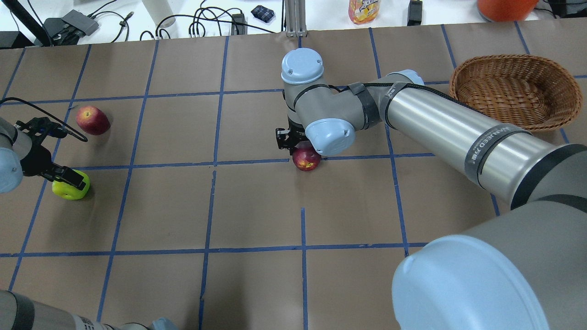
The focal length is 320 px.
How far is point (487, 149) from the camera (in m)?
0.35
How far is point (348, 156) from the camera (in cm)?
87.6
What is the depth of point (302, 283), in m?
0.75
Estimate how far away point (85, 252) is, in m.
0.81
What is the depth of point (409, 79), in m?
0.55
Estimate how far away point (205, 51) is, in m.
1.07
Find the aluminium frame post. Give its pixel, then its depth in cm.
(296, 24), 102.6 cm
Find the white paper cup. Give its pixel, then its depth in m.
(159, 10), 1.167 m
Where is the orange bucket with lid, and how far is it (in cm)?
(495, 10), 110.5 cm
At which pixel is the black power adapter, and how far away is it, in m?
(414, 17), 1.154 m
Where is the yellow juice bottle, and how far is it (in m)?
(360, 12), 1.146 m
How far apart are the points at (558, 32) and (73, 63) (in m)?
1.60
